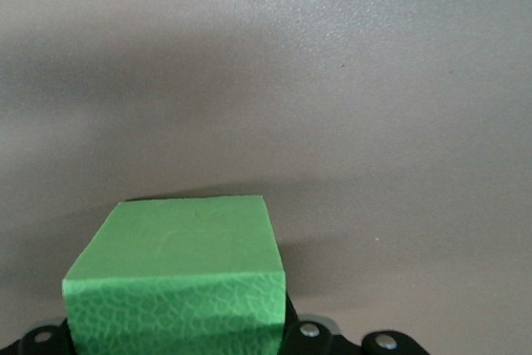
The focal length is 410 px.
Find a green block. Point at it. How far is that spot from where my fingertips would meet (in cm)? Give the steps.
Where the fingertips would meet: at (189, 289), depth ≈ 16.4 cm
Green block: at (175, 291), depth ≈ 11.0 cm
Forward = object depth − fingertip depth = 11.0 − 16.4 = -5.4 cm
Right of the fingertips ≈ 0.0 cm
Down from the fingertips ≈ -1.9 cm
Distance = √(forward² + right² + down²) = √((-5.4)² + 0.0² + (-1.9)²) = 5.7 cm
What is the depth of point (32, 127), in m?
0.160
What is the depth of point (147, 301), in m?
0.111
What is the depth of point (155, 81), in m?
0.156
